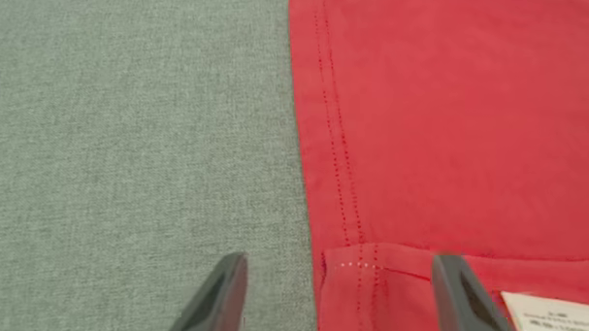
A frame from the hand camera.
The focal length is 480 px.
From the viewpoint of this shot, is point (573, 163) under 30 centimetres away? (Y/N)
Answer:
Y
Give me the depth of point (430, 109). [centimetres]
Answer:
18.9 centimetres
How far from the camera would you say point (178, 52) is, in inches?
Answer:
8.9 inches
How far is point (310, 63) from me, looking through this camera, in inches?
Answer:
8.2 inches
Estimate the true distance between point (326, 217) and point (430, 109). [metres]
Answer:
0.064 metres
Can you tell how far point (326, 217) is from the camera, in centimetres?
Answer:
16.5 centimetres
